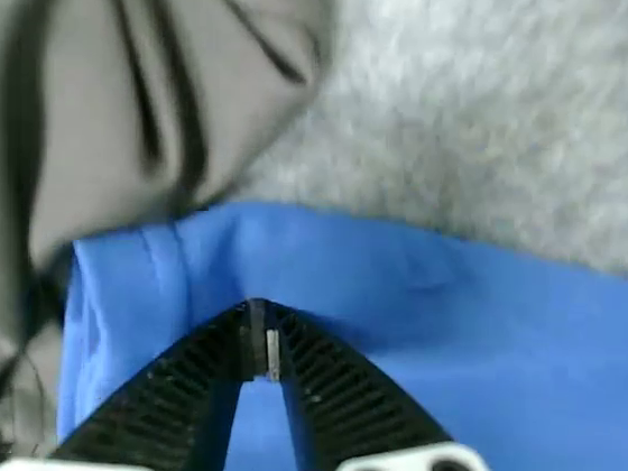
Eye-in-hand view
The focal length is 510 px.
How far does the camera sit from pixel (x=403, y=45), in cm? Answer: Around 9.5 centimetres.
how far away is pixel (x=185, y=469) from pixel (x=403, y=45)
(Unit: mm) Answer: It's about 81 millimetres.
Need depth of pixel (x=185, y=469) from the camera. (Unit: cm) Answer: Approximately 7.7 centimetres.
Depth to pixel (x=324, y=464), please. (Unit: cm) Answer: 7.9 centimetres, roughly.
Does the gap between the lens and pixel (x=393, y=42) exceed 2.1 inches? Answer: Yes.
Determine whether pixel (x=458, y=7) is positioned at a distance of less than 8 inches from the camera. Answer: Yes.
